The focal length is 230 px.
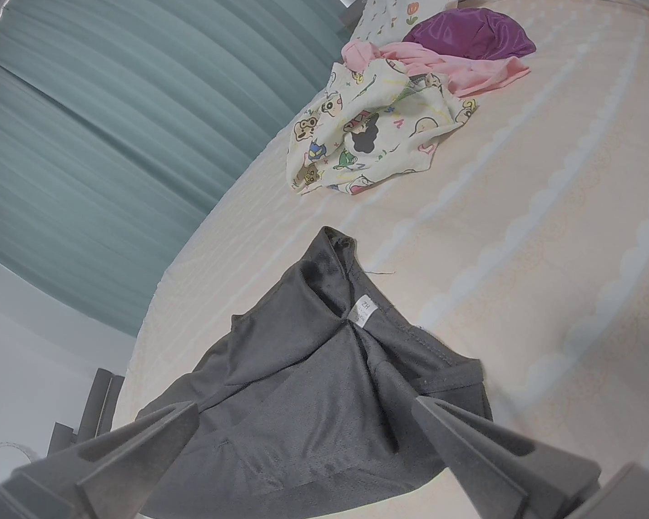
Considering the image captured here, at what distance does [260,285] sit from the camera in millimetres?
338

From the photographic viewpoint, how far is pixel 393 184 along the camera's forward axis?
0.264m

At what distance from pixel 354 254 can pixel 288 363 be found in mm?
124

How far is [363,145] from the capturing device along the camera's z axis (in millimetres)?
279

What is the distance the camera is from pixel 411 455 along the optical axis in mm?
100

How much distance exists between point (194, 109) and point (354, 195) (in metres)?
1.474

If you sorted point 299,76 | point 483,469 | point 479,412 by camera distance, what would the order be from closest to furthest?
point 483,469, point 479,412, point 299,76

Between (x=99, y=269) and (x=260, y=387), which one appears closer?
(x=260, y=387)

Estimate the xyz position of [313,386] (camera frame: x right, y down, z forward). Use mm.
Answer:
(-8, 100, 170)

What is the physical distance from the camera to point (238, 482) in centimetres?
14.5

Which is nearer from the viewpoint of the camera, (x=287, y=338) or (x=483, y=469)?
(x=483, y=469)

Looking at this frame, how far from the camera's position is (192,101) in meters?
1.162

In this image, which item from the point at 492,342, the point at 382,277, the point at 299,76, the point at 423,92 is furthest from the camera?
the point at 299,76

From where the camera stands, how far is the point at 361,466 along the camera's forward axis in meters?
0.110

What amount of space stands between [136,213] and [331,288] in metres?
1.836

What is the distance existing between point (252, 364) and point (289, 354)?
5.3 cm

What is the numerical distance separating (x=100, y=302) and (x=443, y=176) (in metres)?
2.676

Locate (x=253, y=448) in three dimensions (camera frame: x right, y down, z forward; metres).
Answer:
(-0.058, 0.162, 0.157)

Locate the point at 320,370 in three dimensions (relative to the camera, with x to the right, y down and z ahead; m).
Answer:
(-0.002, 0.089, 0.178)

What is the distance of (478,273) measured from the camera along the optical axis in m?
0.148

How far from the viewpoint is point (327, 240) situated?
0.255 meters

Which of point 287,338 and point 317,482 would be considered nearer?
point 317,482

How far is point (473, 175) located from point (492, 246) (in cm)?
8.1
